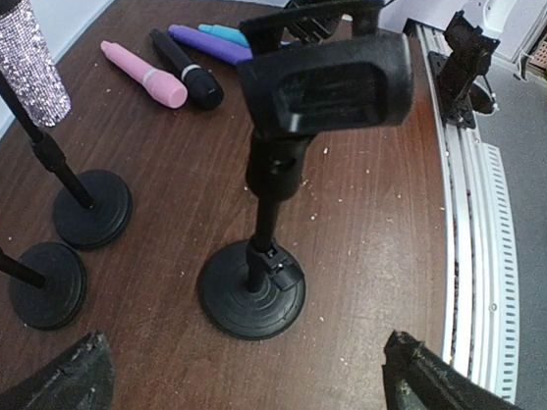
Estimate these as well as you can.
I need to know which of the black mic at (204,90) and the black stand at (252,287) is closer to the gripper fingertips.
black stand

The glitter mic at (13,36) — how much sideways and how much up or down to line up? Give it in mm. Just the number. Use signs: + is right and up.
-147, 106

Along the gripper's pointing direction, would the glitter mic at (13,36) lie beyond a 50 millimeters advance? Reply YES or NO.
YES.

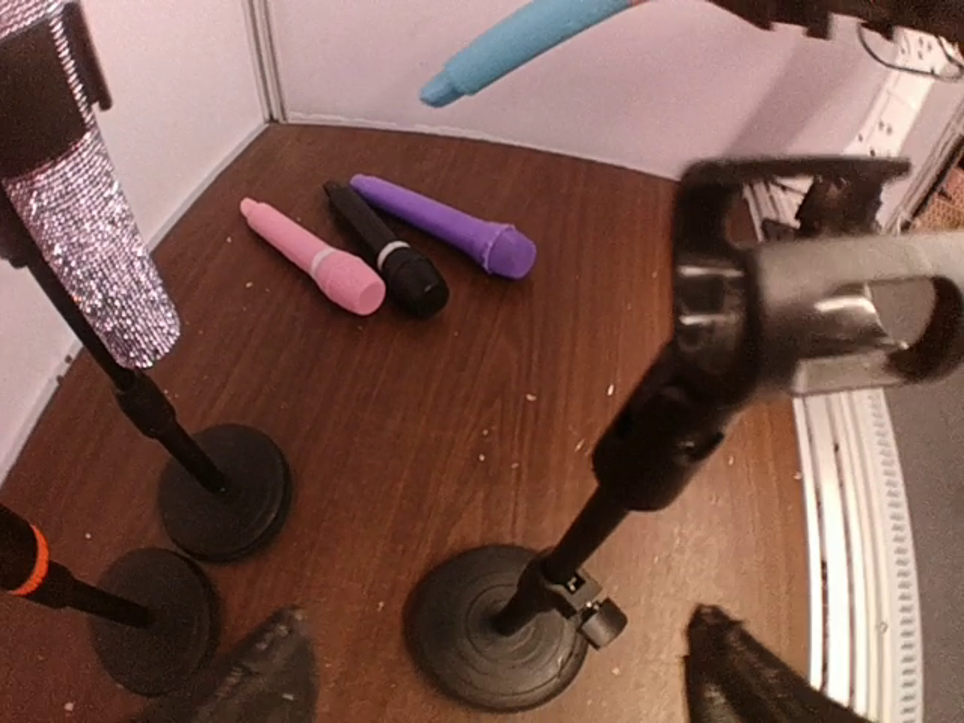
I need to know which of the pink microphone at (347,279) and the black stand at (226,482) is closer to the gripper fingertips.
black stand

